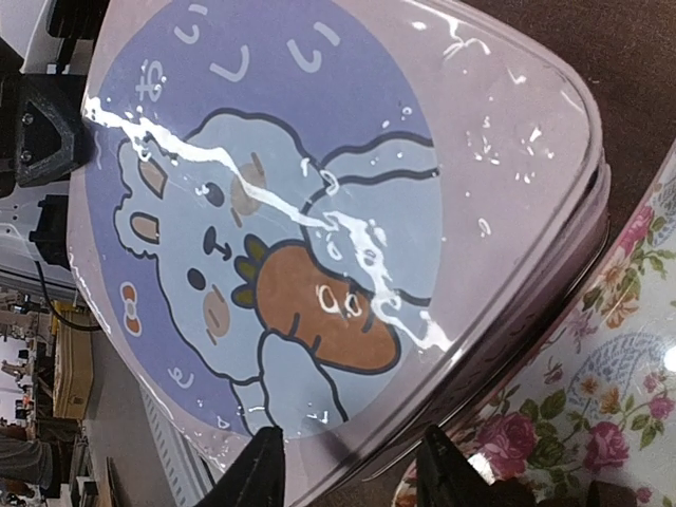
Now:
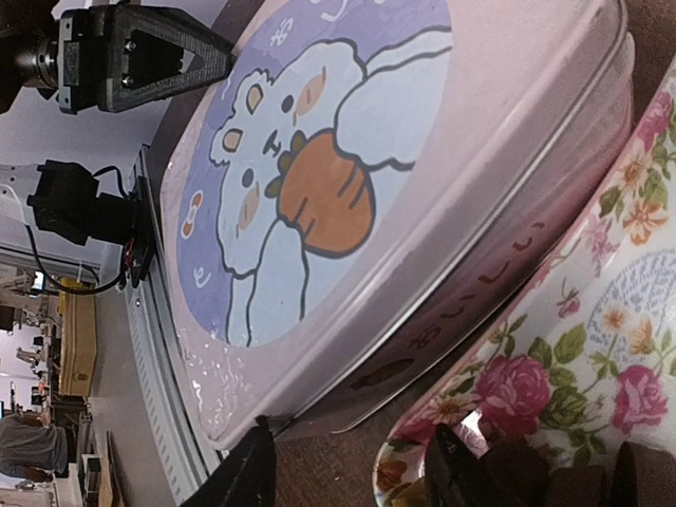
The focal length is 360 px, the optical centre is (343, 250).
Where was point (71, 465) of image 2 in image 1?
[63, 485]
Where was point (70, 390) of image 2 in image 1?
[65, 413]
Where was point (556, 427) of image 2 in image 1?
[540, 467]
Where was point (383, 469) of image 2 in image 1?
[400, 502]
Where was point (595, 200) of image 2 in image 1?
[579, 298]
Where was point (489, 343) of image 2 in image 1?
[489, 406]
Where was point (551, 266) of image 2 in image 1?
[541, 349]
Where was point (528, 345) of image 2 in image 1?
[520, 405]
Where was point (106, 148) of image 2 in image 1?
hidden
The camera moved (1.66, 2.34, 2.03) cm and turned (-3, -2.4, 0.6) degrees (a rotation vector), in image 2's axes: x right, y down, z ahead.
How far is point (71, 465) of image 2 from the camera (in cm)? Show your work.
In image 1: (63, 485)
Lens distortion: too large to triangulate
Depth: about 61.6 cm
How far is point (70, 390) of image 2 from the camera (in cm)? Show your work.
In image 1: (65, 413)
Lens distortion: too large to triangulate
Depth: about 56.2 cm
